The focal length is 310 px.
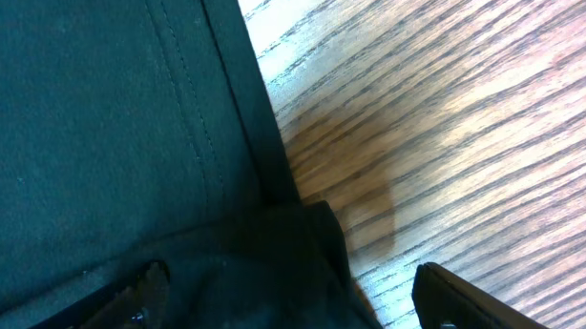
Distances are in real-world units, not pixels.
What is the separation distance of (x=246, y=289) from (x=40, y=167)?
0.286 ft

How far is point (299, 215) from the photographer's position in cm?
10.9

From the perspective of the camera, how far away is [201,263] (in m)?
0.113

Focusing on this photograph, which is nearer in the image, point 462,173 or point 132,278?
point 132,278

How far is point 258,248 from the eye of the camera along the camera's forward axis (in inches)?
4.40

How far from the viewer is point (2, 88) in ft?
0.346

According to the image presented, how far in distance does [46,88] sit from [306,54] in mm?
91

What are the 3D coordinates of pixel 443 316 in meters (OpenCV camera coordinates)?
(0.039, 0.039, 0.079)

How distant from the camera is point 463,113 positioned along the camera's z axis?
0.105m

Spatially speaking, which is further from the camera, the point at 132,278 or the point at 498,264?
the point at 498,264

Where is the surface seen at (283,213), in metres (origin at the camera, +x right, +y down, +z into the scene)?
(-0.003, 0.017, 0.109)

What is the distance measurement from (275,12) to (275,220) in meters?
0.070

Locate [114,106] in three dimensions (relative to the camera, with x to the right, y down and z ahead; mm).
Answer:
(-62, -20, 106)

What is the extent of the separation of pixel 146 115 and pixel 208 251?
53mm

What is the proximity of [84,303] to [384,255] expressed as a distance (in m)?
0.093

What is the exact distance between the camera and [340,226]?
0.370 feet

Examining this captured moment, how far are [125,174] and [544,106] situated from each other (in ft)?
0.483

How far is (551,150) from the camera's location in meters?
0.107

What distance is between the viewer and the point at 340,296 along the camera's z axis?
0.376 feet

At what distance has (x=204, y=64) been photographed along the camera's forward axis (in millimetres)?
104
